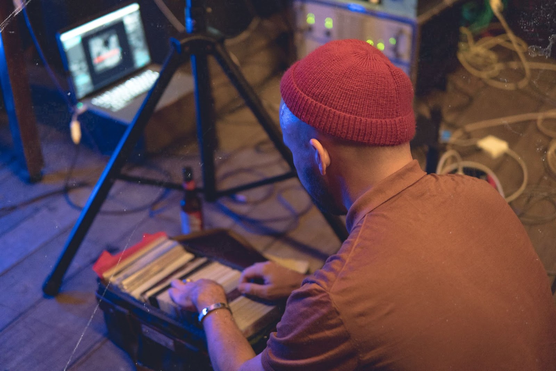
(1) Could you estimate how far the beer bottle at (190,204) is from the camera, in m? Leave out the unit.
Solution: 2.41
(2) I'm about to grab the beer bottle at (190,204). How wide is it, in m? Leave out the unit.
Solution: 0.06
(3) Report the depth value at the laptop keyboard at (125,91). Answer in m. Leave out the unit.
Solution: 2.82
